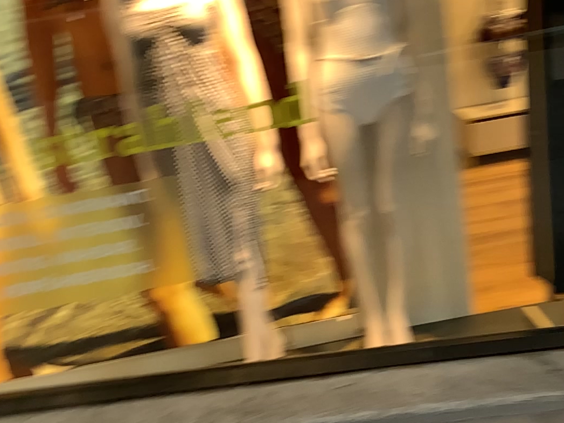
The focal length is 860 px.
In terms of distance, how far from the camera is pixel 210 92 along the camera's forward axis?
2905mm

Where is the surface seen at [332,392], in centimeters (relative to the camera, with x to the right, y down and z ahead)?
(15, 54, 254)

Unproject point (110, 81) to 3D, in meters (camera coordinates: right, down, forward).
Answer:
(-0.55, -0.42, 2.78)

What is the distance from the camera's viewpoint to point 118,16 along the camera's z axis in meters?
2.69

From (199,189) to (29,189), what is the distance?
664 mm

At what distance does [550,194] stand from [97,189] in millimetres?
1486

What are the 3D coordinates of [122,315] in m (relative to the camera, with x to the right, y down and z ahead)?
(-0.61, 0.39, 3.26)

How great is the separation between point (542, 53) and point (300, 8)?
797mm

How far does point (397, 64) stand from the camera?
310 centimetres

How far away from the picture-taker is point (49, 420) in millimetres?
2489

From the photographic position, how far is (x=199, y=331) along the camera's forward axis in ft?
9.41

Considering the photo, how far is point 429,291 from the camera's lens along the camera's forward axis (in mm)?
4428

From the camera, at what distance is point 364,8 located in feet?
9.44

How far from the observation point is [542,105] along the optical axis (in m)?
2.81

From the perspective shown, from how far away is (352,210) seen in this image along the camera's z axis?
3.17 meters
